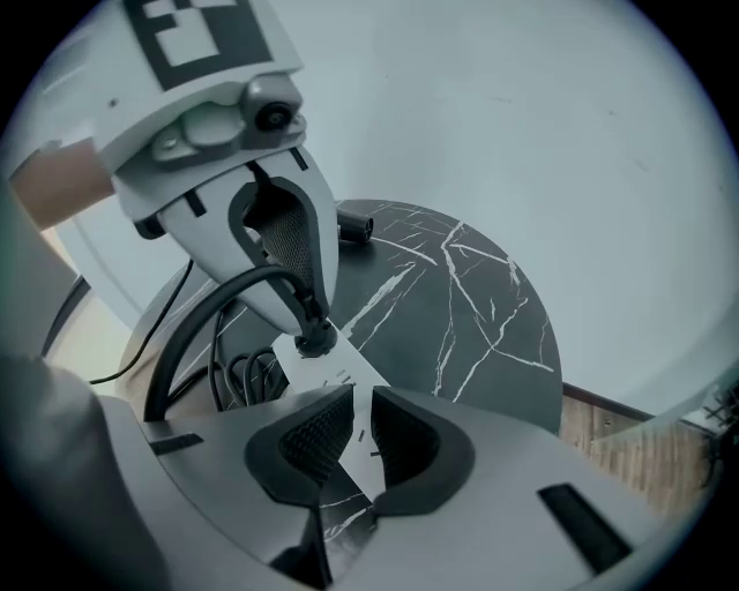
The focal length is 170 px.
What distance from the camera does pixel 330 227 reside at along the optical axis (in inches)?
4.36

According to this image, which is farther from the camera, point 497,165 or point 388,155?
point 388,155

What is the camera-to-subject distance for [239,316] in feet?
0.66

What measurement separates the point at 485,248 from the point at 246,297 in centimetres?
33.8

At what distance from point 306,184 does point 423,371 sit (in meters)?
0.17

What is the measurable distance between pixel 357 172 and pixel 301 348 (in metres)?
0.54

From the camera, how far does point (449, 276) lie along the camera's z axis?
221mm

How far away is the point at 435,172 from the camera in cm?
37.2

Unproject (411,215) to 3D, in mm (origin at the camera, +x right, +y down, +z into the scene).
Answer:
(104, -197, 378)

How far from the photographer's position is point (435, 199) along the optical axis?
16.22 inches

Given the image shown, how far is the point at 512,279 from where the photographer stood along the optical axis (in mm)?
207

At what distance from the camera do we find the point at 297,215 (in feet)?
0.33

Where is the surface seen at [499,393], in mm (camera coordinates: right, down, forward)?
(112, 80, 116)

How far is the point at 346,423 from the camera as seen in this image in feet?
0.30

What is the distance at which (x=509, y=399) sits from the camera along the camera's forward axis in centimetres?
11.0

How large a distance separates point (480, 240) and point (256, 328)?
15.24 inches

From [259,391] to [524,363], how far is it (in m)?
0.25

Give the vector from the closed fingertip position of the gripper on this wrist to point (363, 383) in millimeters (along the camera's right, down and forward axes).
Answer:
(4, 10, 17)

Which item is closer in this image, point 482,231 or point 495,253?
point 495,253

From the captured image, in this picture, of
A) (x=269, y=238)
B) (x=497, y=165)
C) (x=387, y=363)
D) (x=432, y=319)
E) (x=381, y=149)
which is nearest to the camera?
(x=269, y=238)

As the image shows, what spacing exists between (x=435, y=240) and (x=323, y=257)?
24.9 cm

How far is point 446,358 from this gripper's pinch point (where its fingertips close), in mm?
88

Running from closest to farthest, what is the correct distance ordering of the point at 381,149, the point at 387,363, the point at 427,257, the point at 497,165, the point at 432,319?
the point at 387,363 < the point at 432,319 < the point at 427,257 < the point at 497,165 < the point at 381,149

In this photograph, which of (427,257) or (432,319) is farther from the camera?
(427,257)

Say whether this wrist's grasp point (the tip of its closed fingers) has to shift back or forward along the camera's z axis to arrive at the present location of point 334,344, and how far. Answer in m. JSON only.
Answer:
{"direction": "forward", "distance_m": 0.021}

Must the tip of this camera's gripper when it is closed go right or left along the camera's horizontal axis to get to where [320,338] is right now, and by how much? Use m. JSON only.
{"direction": "left", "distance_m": 0.026}

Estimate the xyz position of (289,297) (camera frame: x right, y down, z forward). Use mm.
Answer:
(-44, -1, 94)
